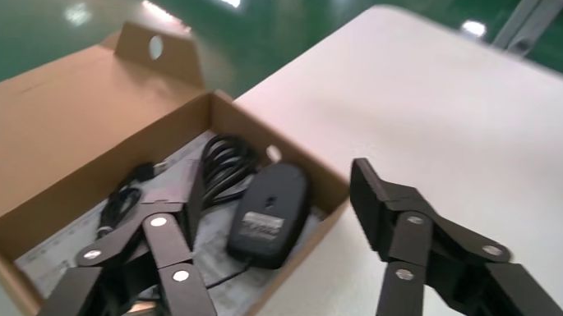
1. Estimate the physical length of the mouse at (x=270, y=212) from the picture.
9.9 cm.
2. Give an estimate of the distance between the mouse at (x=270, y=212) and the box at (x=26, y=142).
22.4 cm.
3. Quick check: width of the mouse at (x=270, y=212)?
5.8 cm.
